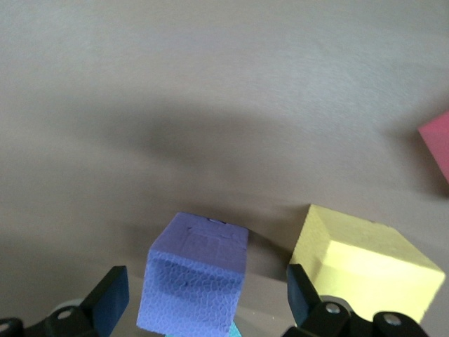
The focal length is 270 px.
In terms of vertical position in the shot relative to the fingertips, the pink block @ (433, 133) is further up.
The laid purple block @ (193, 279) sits 1.1 centimetres from the gripper's fingertips.
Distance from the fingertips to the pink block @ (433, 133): 16.6 centimetres.
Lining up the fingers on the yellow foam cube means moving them 8.1 centimetres to the right and 1.4 centimetres up.
